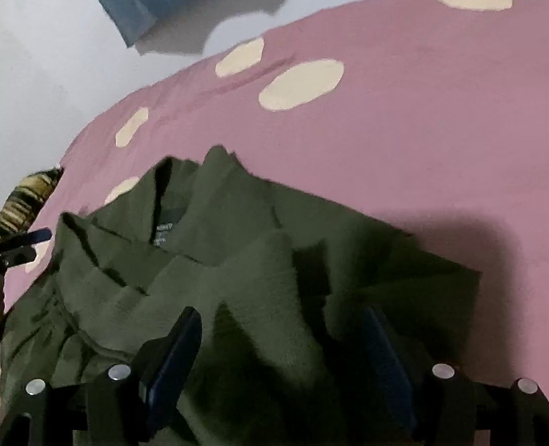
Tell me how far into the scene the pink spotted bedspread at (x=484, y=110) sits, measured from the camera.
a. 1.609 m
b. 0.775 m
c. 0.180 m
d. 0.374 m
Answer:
c
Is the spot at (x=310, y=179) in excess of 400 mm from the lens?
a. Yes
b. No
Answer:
b
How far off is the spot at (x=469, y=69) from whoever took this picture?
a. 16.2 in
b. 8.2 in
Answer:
b
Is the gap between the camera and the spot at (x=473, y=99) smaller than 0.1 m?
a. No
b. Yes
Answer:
a
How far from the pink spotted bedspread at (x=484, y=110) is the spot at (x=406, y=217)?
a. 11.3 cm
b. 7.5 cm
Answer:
a
